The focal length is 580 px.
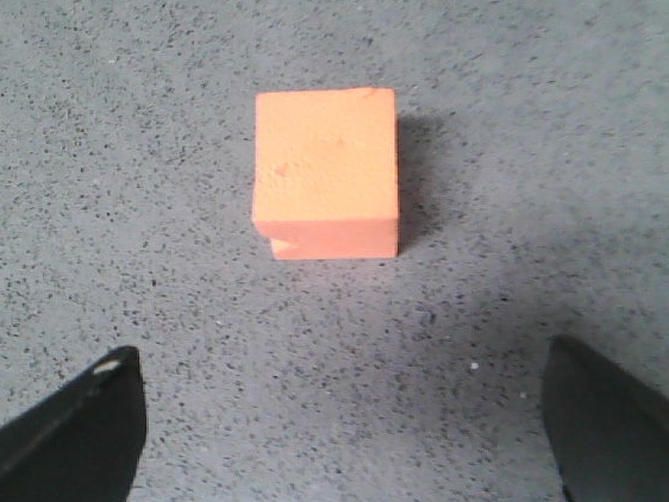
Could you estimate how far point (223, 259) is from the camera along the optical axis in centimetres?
29.9

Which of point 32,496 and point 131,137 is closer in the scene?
point 32,496

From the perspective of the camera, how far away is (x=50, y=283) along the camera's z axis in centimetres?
30.1

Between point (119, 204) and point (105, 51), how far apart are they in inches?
3.81

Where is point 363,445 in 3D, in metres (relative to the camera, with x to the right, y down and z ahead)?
(0.013, 0.087, 0.269)

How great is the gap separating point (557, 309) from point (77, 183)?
10.00 inches

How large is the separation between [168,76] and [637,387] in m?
0.303

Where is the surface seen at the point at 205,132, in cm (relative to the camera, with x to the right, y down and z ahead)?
(-7.1, -6.5, 32.0)

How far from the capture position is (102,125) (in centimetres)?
32.5

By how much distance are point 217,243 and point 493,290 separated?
14.0 centimetres

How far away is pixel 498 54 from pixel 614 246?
0.121 meters

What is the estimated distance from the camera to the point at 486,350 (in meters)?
0.277

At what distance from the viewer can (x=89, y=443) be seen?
0.092m

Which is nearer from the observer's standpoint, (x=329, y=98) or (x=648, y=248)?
(x=329, y=98)

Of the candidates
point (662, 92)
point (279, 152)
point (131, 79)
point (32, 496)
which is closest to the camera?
point (32, 496)

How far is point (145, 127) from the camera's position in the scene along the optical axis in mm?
323

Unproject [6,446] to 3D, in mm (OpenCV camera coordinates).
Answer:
(-43, 26, 80)

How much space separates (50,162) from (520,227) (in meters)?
0.251

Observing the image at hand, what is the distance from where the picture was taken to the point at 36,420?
0.287 ft

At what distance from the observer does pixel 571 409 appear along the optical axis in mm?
103

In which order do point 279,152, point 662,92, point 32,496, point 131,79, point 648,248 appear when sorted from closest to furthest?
1. point 32,496
2. point 279,152
3. point 648,248
4. point 662,92
5. point 131,79

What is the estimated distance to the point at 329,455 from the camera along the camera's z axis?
0.883ft

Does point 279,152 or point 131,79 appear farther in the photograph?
point 131,79
